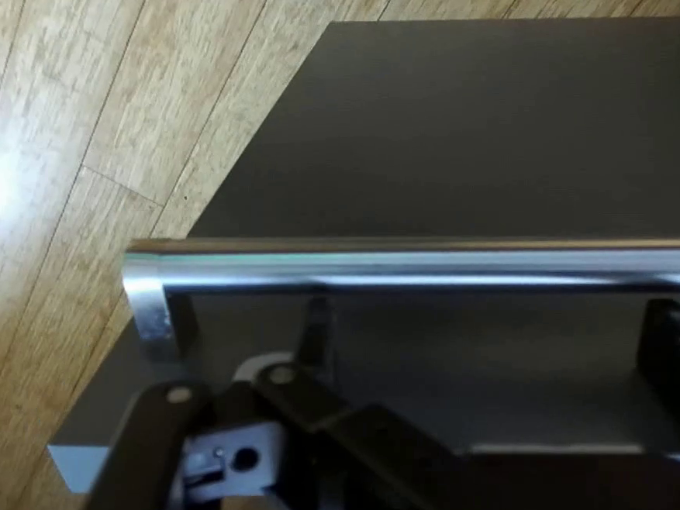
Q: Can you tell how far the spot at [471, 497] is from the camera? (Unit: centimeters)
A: 7.2 cm
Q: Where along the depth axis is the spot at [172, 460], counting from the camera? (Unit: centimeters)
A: 9.1 cm
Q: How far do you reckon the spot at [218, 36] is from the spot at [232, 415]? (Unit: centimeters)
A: 78.9 cm
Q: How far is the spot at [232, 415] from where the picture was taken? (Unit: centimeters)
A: 11.3 cm
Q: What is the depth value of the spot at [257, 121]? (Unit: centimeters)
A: 87.2 cm
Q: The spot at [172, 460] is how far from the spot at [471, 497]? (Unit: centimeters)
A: 4.7 cm
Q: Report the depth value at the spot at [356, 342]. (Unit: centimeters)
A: 16.6 cm
